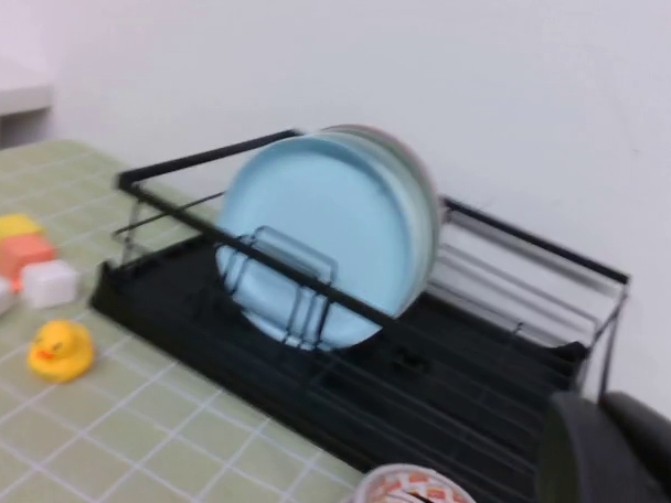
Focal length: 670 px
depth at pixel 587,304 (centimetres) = 72
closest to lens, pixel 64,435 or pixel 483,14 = pixel 64,435
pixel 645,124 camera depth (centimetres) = 64
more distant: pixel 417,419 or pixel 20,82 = pixel 20,82
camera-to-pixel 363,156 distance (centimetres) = 57
